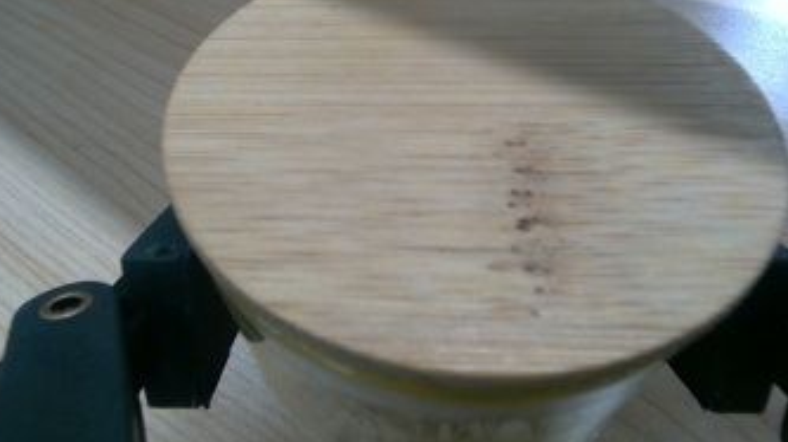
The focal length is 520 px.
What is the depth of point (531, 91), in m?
0.05
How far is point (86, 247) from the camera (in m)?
0.14
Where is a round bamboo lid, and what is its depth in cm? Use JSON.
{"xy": [479, 164], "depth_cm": 4.4}
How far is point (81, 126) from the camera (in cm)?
17.8
